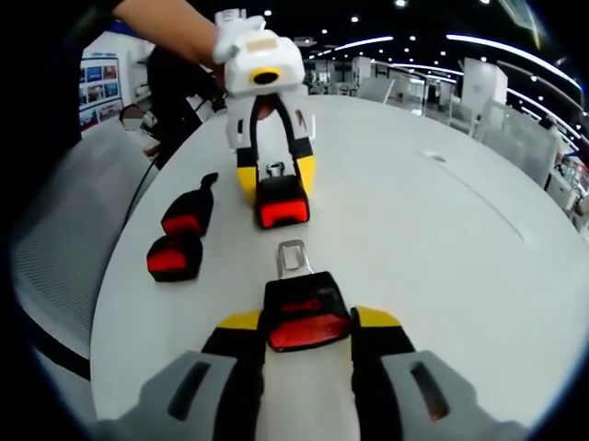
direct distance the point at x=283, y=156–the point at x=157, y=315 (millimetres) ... 315
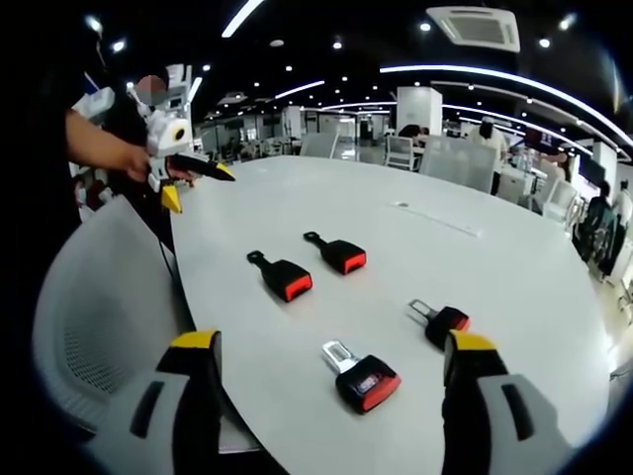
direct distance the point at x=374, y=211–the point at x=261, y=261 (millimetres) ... 350
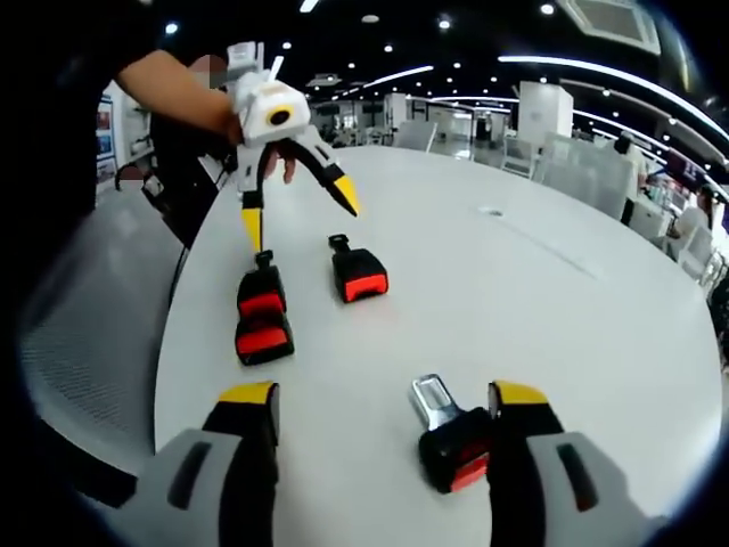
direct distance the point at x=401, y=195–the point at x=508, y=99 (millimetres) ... 6172
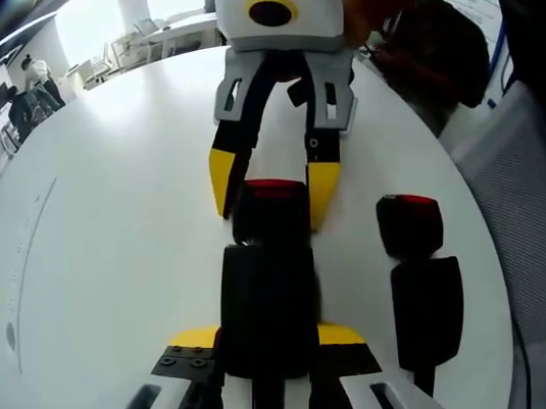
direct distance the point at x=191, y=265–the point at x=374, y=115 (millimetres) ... 270
